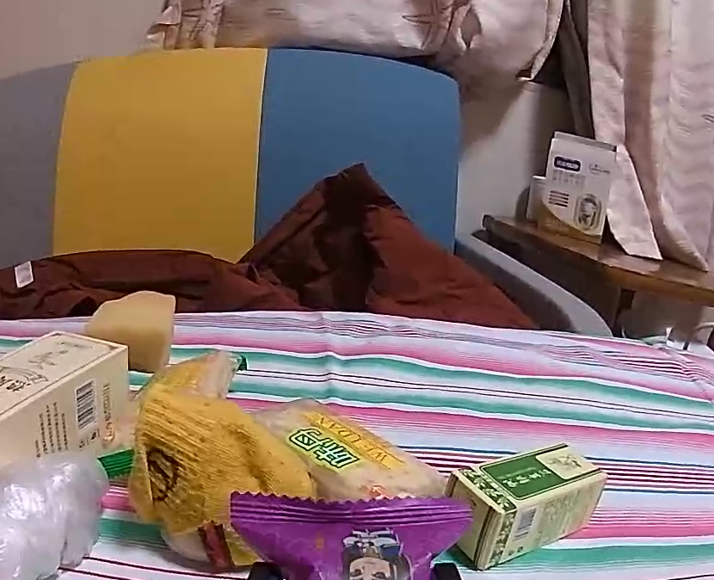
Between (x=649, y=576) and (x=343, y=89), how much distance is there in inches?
37.46

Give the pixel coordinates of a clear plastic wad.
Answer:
(29, 533)

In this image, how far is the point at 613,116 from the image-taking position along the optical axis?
1.130m

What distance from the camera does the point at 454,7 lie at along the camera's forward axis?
0.952 metres

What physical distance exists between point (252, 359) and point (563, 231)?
38.40 inches

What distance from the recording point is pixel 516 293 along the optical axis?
0.753m

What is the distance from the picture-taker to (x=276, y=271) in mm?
815

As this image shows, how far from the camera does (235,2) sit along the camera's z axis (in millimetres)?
1014

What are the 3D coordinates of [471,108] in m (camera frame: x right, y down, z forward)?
(0.285, -0.479, 1.286)

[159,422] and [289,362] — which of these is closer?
[159,422]

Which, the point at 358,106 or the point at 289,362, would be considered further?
the point at 358,106

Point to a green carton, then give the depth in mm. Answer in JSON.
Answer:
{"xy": [524, 503], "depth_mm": 181}

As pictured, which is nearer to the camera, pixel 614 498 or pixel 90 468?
pixel 90 468

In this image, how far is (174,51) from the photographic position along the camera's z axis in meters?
0.934

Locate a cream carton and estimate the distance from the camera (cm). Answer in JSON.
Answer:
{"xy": [21, 413], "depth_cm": 17.1}

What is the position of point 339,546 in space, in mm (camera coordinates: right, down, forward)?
(-4, 51, 97)

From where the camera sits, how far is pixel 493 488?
7.42 inches

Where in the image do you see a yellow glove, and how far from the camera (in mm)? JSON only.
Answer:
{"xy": [201, 473], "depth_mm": 155}

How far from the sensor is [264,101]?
93.6 cm

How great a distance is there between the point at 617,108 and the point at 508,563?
123.5cm

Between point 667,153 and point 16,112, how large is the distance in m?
1.434
